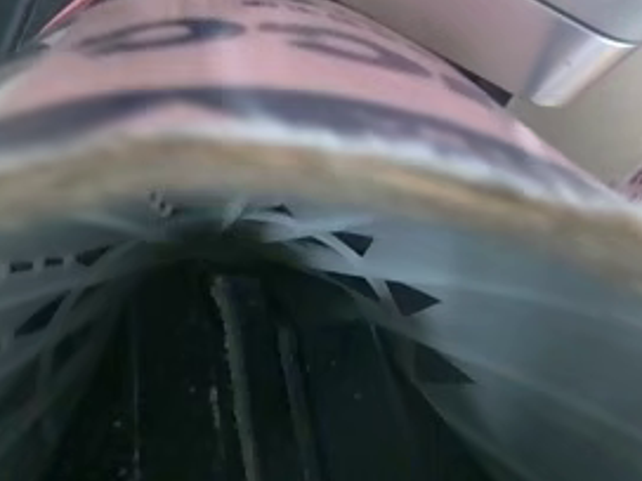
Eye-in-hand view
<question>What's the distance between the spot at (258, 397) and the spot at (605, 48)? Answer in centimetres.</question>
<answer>3.8 centimetres.</answer>
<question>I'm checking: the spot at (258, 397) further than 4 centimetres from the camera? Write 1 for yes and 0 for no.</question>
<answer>1</answer>
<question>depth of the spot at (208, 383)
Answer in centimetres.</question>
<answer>6.2 centimetres.</answer>
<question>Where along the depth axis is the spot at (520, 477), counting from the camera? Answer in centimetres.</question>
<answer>6.7 centimetres.</answer>
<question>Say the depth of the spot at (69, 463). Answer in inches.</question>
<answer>2.3 inches.</answer>
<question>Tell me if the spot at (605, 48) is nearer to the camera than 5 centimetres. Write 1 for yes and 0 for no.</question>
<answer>0</answer>
